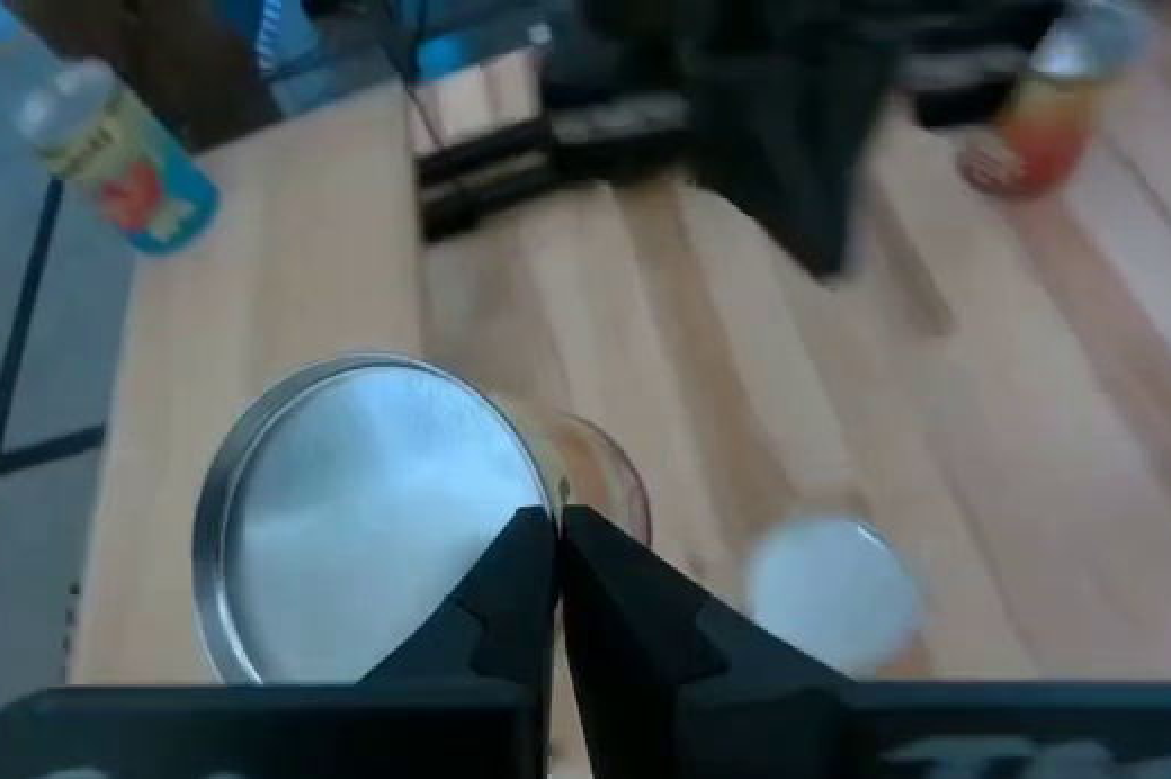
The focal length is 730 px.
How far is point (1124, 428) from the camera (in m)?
0.385
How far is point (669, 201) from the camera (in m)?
0.544
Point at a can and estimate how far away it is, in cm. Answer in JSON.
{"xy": [91, 131], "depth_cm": 38.3}
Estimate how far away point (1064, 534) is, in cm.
37.2
